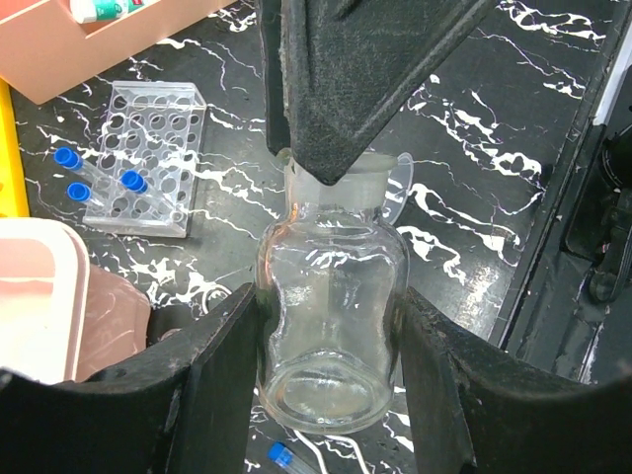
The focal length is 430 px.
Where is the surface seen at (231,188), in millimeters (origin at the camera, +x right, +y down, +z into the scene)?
(-75, -44, 390)

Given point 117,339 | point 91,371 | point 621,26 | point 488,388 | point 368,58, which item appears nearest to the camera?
point 488,388

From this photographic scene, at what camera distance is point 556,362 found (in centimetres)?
33.3

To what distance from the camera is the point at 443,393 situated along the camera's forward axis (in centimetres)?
7.6

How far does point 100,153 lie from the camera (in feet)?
1.34

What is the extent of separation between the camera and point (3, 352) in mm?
364

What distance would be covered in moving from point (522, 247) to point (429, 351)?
0.31 meters

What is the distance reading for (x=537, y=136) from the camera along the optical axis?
38.0 cm

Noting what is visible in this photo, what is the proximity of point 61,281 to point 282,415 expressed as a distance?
0.543ft

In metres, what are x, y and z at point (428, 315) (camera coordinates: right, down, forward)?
(0.029, 0.020, 0.109)

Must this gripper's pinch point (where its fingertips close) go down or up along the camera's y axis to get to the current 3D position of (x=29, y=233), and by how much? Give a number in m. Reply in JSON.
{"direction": "up", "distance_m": 0.022}

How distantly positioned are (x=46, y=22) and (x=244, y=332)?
0.38 meters

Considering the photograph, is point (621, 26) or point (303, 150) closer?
point (303, 150)

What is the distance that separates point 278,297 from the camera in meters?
0.11

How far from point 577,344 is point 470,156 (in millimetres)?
182

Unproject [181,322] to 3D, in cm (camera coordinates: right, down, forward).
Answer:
(-11.3, 7.2, 36.3)

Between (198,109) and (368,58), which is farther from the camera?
(198,109)

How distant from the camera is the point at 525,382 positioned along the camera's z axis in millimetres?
66

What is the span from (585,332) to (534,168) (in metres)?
0.15

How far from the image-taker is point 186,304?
366 millimetres

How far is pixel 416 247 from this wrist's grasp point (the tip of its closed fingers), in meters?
0.23

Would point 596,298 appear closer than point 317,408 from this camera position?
No

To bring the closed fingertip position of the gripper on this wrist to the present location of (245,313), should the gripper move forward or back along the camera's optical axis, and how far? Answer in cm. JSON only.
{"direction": "back", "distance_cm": 3.3}

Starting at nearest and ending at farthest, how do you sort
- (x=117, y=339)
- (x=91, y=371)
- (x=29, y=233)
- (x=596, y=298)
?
(x=29, y=233), (x=91, y=371), (x=117, y=339), (x=596, y=298)

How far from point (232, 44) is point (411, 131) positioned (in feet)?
0.65

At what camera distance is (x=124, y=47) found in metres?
0.42

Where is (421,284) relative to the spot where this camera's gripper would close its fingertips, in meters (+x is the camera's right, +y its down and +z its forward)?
(0.083, 0.020, 0.206)
